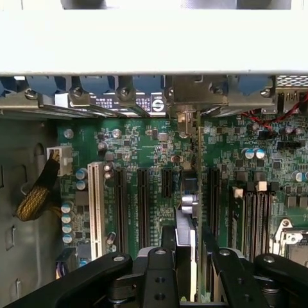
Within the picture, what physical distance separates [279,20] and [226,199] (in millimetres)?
179

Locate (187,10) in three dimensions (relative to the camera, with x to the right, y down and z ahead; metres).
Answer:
(0.009, -0.037, 0.065)

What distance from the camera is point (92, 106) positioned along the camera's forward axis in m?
0.12

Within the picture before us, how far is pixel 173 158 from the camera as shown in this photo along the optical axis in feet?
0.73

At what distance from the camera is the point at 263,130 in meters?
0.21

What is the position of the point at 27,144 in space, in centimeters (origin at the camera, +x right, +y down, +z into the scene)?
(-9.4, -0.7, 19.2)

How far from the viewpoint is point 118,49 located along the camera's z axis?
0.07 meters

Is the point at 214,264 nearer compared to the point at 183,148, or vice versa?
the point at 214,264

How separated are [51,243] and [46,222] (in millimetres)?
21

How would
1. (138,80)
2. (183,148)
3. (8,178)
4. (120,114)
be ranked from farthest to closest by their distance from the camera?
1. (183,148)
2. (120,114)
3. (8,178)
4. (138,80)

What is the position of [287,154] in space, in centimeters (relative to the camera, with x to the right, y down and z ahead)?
(11.8, 0.0, 21.7)

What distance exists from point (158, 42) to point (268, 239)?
21.5 cm

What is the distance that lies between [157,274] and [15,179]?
0.438 ft

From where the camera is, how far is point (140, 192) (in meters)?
0.22

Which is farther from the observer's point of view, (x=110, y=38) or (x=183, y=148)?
(x=183, y=148)

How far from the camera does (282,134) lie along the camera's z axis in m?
0.21

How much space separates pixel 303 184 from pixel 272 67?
191mm

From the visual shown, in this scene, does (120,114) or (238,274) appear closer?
(238,274)

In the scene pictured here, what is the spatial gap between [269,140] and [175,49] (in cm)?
17.8

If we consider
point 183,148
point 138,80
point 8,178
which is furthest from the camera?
point 183,148

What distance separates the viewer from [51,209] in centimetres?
22.3

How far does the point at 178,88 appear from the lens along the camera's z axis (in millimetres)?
107

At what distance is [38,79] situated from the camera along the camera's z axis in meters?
0.10
